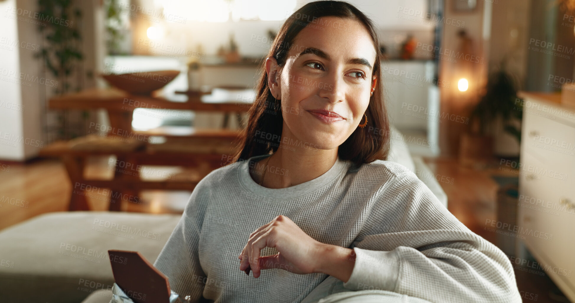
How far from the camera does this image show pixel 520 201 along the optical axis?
276cm

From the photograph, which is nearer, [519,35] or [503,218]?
[503,218]

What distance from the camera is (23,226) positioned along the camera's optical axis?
2.13 meters

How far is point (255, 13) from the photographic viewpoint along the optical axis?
7902 mm

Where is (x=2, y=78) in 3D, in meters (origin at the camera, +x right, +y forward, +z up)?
(-2.76, 4.92, 0.70)

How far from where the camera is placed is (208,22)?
7797mm

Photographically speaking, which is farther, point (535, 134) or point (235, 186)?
point (535, 134)

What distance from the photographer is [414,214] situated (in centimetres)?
89

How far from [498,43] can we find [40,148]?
505cm

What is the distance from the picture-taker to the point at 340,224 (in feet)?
3.14

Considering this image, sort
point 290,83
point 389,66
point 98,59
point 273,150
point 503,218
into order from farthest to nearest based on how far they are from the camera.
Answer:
point 389,66 > point 98,59 > point 503,218 > point 273,150 > point 290,83

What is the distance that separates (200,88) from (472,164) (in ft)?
9.91

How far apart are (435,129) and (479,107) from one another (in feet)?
2.70

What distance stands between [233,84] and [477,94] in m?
3.09

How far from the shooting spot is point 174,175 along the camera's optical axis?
399 centimetres

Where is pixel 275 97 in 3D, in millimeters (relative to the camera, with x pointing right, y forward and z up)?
(-25, 1104, 118)

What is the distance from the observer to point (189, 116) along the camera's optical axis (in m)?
7.43

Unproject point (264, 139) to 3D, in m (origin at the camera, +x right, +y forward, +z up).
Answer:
(-0.06, 1.24, 0.03)

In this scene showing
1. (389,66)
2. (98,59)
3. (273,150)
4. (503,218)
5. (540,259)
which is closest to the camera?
(273,150)

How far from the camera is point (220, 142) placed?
356 centimetres

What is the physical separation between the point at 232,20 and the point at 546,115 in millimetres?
6172

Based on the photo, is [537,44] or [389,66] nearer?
[537,44]

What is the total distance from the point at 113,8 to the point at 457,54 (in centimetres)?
397
